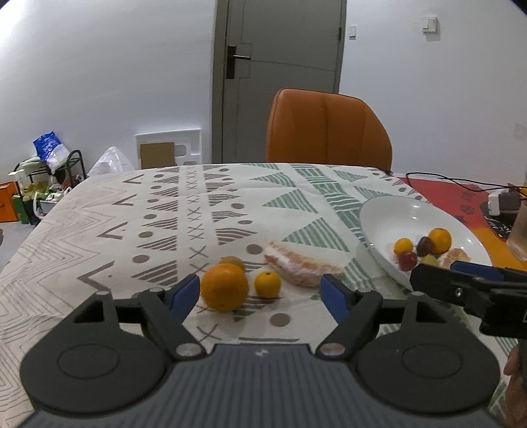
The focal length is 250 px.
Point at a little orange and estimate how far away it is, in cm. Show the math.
Position in the image: (267, 284)
Endpoints: (267, 271), (267, 299)
Size in pixels = 299 - 271 = 28 px
True size ≈ 2.6 cm
Depth = focal length × true size / size in pixels = 250 × 2.6 / 28 = 23.2 cm
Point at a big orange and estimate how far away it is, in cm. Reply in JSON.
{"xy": [224, 286], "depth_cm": 18.3}
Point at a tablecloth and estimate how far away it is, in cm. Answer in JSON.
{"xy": [98, 230], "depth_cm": 27.6}
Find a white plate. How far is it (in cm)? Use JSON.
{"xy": [395, 213], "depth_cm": 32.1}
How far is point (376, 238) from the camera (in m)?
0.28
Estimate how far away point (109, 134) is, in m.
1.39
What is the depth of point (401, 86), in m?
0.96
